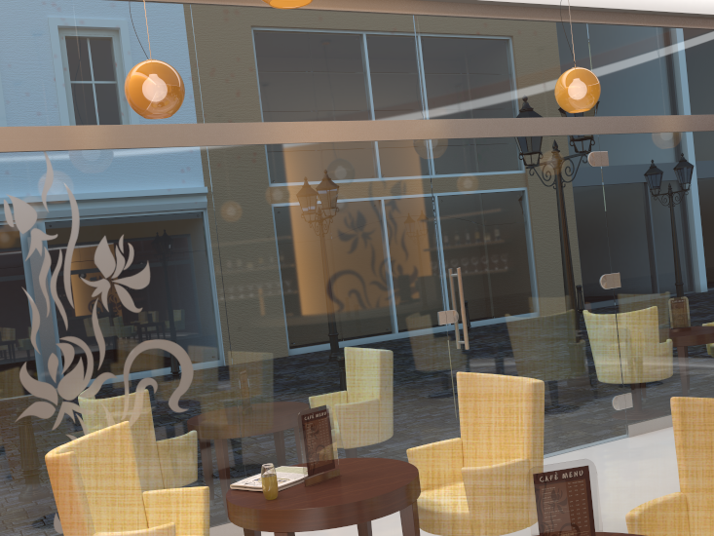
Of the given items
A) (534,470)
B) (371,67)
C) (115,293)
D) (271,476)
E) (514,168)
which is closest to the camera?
(534,470)

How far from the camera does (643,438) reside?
693 cm

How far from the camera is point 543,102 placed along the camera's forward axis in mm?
6784

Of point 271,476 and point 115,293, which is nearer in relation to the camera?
point 271,476

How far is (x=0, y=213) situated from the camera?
16.4 ft

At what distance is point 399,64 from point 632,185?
233 cm

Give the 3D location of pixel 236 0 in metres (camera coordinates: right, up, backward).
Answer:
(-0.78, 1.73, -5.69)

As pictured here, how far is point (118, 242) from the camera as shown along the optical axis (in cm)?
528

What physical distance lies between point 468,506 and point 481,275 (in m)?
2.84

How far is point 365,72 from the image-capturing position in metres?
6.10

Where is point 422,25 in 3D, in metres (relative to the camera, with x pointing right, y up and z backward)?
(0.48, 1.75, -6.32)

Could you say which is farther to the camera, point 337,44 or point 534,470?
point 337,44

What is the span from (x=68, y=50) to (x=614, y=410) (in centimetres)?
484

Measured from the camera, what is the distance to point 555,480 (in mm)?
2356

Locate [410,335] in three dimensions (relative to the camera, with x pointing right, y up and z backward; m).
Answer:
(0.38, -0.48, -6.15)

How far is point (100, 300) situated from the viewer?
17.1 ft

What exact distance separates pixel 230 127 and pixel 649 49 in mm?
3822

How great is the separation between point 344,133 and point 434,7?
1.23 meters

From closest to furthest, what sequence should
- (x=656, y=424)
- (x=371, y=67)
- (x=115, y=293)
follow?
(x=115, y=293), (x=371, y=67), (x=656, y=424)

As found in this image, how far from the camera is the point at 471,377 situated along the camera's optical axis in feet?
14.8

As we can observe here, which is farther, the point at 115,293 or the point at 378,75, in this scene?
the point at 378,75

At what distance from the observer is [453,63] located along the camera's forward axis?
643cm

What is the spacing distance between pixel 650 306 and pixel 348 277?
9.27 feet
